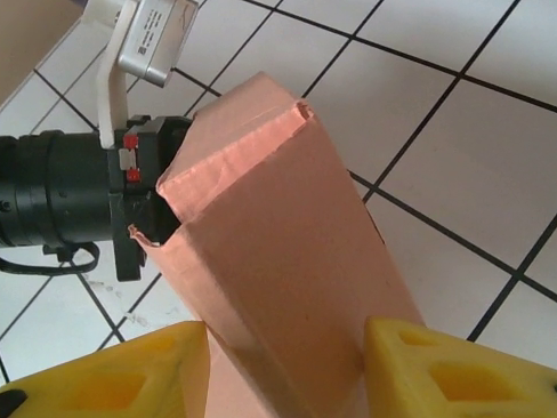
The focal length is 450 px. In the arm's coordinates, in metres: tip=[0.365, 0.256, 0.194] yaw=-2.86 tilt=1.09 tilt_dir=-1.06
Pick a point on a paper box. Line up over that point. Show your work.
Paper box: pixel (275, 228)
Going straight down, the gripper lands at: (284, 342)
Gap right in the image ~ 0.006 m
Gap up in the image ~ 0.017 m
Image right, in the arm's axes = (cos(yaw), sin(yaw)) = (cos(-2.86), sin(-2.86)) = (-0.961, -0.278)
Image up, in the arm's axes = (-sin(yaw), cos(yaw)) = (0.278, -0.961)
Move = gap right * image right + gap up * image up = 0.006 * (-0.961, -0.278) + 0.017 * (0.278, -0.961) = (-0.001, -0.018) m
Target = tip + move = (0.365, 0.256) + (-0.001, -0.018) = (0.364, 0.238) m
Length of the move = sqrt((-0.001)**2 + (-0.018)**2) = 0.018 m
Lined up before moving (within 0.02 m)? 0.018 < 0.02, so yes
